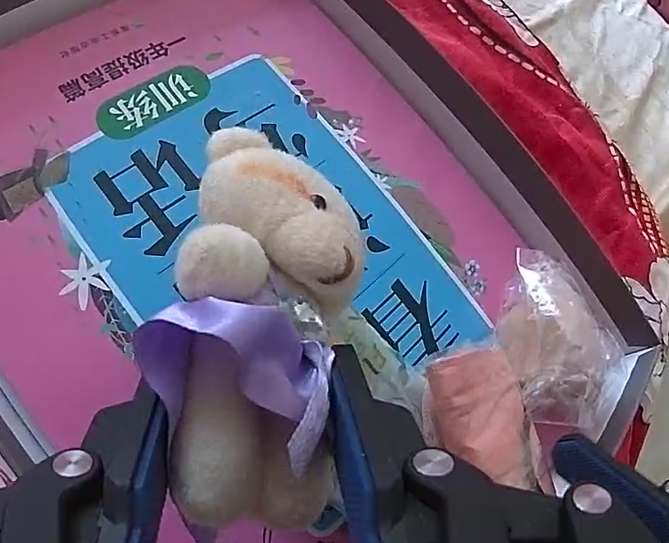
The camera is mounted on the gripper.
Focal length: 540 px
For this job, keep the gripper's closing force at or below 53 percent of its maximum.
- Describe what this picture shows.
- A gripper's dark jaws are around a cream toy bear in a shiny purple skirt, above an open box holding a pink and blue book with Chinese writing and some plastic-wrapped items, with red and white patterned cloth beside it.
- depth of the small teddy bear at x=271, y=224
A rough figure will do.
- 12 cm
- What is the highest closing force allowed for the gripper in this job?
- The highest closing force allowed is 53 percent of the maximum.
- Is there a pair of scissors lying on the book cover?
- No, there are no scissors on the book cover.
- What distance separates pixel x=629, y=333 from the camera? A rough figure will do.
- 24 cm
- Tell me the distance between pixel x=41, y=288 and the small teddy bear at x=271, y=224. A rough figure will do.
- 9 cm
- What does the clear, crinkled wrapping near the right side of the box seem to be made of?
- It seems to be made of thin, see-through plastic.
